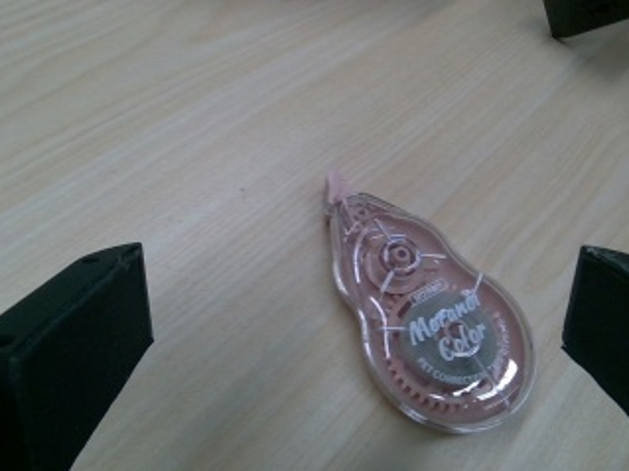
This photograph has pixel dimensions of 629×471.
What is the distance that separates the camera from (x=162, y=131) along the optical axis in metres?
0.17

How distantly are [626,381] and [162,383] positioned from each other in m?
0.11

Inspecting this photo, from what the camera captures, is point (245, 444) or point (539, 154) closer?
point (245, 444)

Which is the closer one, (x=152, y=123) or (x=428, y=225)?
(x=428, y=225)

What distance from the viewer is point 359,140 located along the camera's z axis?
181mm

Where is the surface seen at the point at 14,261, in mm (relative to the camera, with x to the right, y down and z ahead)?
(-96, 8, 135)

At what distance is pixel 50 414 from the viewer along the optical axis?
62 mm

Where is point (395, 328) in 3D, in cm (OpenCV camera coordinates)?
(2.4, 2.7, 12.6)

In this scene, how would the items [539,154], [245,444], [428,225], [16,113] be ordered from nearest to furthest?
[245,444] < [428,225] < [16,113] < [539,154]

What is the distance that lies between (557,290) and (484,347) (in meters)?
0.05

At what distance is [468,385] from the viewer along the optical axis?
12.1cm

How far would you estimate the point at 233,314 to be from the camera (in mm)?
135

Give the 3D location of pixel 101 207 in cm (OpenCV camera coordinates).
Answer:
(-7.5, -1.0, 14.9)

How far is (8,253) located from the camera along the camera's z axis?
0.14 metres

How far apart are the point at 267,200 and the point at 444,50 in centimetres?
13.7

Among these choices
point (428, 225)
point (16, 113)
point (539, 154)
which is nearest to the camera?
point (428, 225)

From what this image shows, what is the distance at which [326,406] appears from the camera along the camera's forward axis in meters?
0.12

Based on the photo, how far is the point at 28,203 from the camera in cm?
14.7

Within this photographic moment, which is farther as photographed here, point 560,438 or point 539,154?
point 539,154

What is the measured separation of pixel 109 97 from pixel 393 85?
0.13 metres

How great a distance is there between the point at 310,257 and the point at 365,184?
0.04 m

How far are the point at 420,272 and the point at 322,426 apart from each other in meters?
0.06

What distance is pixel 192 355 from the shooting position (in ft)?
0.42
